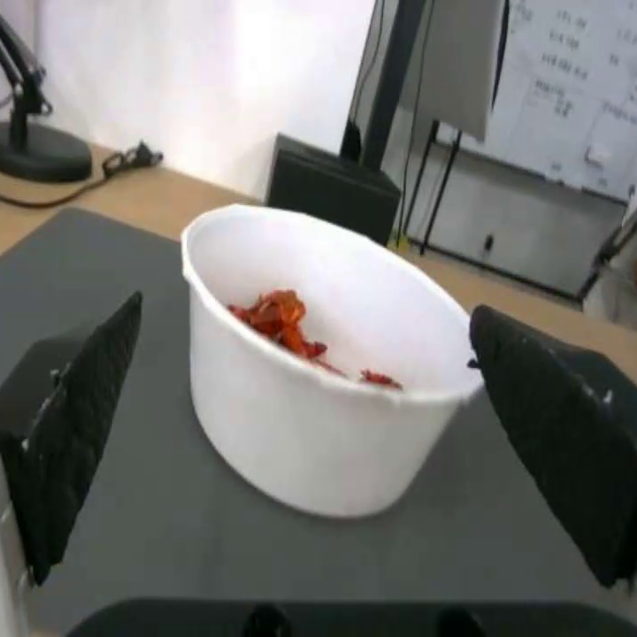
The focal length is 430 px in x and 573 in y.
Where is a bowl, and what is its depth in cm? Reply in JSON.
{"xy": [316, 388], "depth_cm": 23.9}
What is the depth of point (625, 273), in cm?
192.8
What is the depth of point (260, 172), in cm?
79.1
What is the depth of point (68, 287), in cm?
40.8
